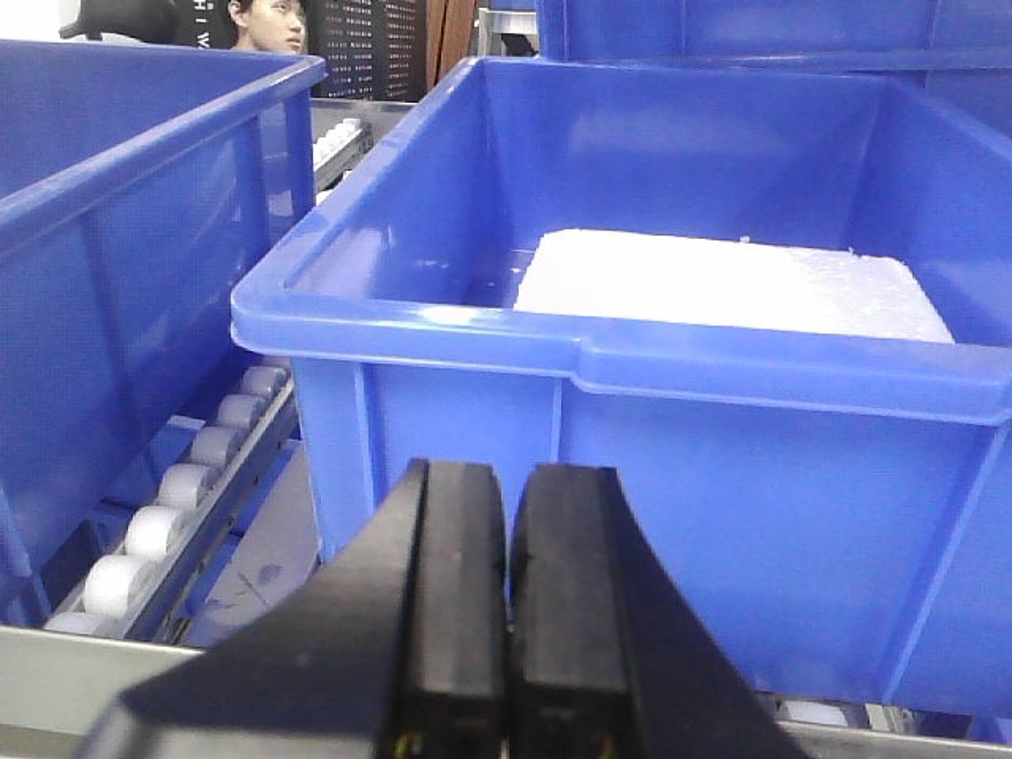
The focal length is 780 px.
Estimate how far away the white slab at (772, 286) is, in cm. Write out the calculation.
Actual size ≈ 24.4 cm
Edge pixels: (527, 268), (929, 299)
Size in the image = √((929 − 527)² + (299 − 268)²) = 403 px
Depth = focal length × actual size ÷ size in the image = 780 × 24.4 ÷ 403 = 47.2 cm
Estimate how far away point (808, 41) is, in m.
0.618
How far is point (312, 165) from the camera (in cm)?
67.6
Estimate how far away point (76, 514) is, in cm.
39.3
